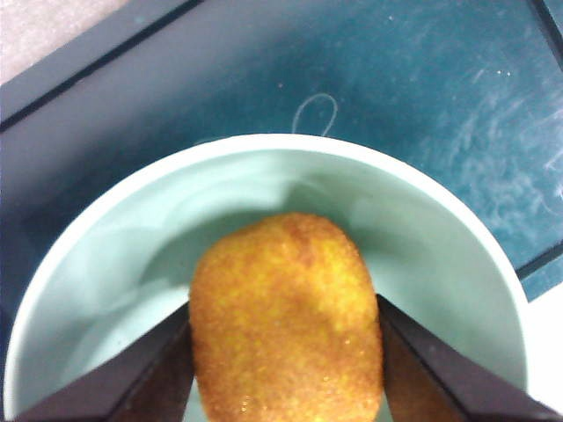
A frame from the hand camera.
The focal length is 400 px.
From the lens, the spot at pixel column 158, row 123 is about 6 inches away.
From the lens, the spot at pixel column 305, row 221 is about 4 inches away.
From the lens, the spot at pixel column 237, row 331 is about 4 inches away.
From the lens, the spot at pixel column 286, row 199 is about 5 inches away.
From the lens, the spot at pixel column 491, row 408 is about 3 inches away.
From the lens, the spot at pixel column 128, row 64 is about 5 inches away.
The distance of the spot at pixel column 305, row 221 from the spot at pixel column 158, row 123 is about 3 inches.
